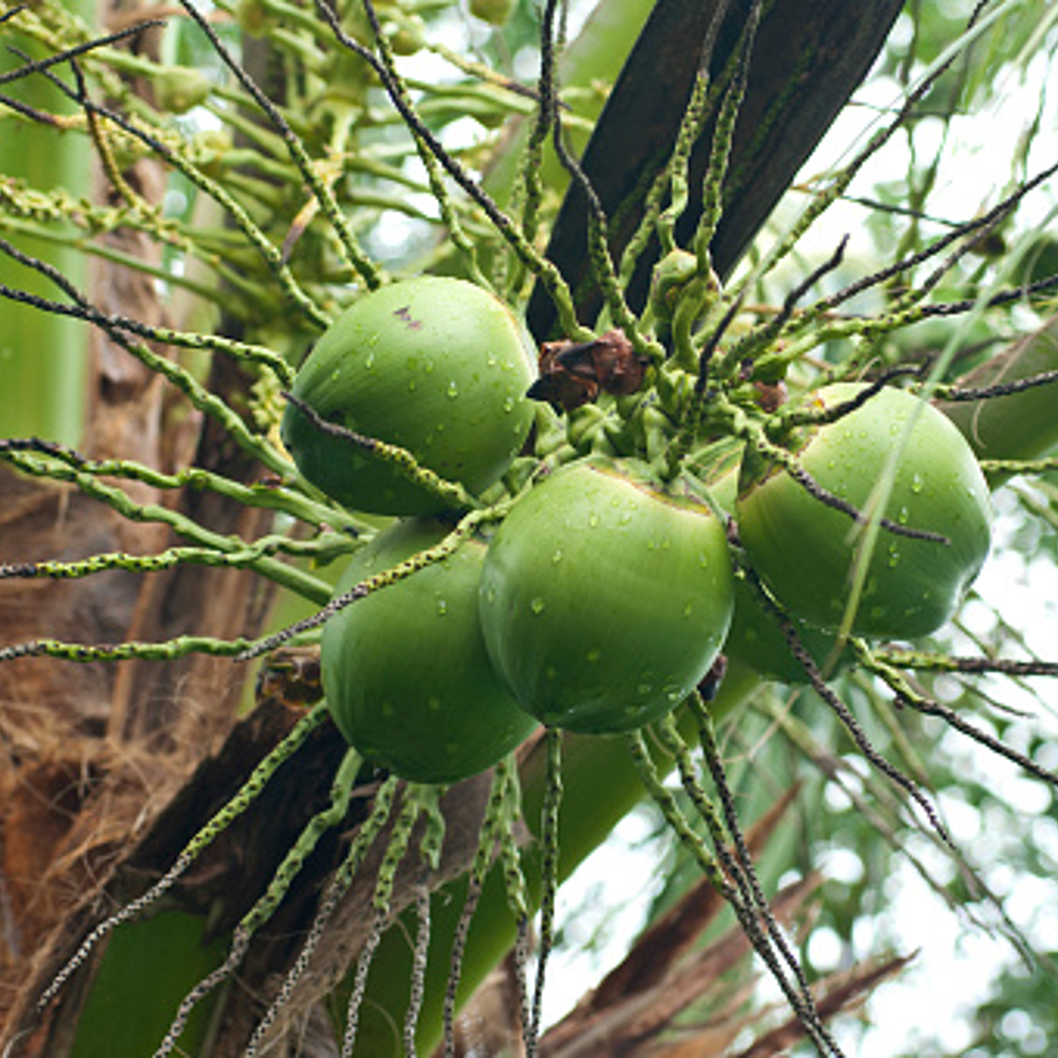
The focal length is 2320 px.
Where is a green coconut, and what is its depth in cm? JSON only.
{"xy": [605, 595], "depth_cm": 162.6}
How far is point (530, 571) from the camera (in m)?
1.627
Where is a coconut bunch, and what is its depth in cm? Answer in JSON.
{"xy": [608, 514], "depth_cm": 163.9}
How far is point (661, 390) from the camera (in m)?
1.735
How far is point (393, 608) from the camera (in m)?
1.732
